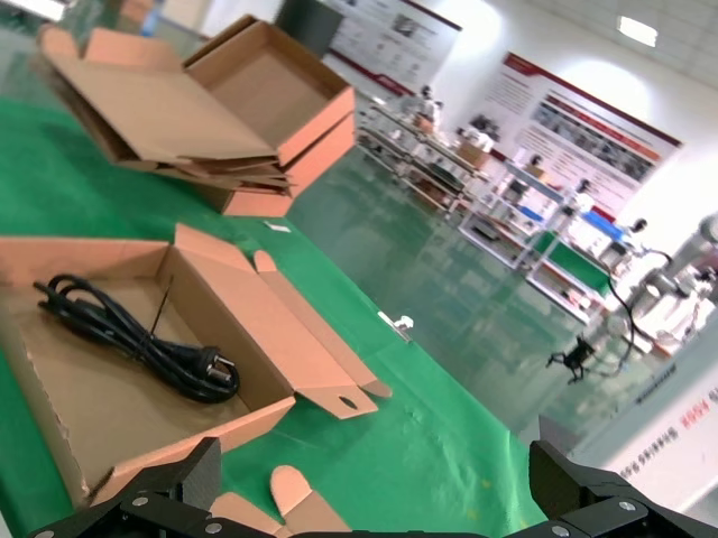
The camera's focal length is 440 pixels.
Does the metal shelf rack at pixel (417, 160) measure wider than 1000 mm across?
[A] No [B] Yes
[A] No
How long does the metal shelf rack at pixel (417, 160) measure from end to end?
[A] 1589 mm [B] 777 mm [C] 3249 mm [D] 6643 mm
[A] 1589 mm
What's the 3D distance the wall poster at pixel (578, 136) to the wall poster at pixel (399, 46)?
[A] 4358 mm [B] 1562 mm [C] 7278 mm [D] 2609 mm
[D] 2609 mm
